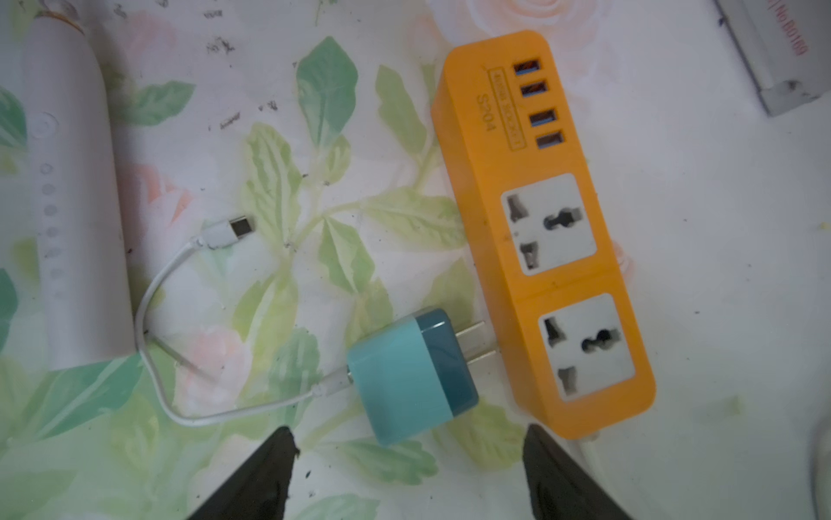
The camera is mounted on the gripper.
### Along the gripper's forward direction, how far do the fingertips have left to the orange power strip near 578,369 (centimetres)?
2.3

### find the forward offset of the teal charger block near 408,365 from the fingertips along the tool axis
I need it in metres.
0.025

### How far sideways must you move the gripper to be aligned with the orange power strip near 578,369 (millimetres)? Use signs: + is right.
66

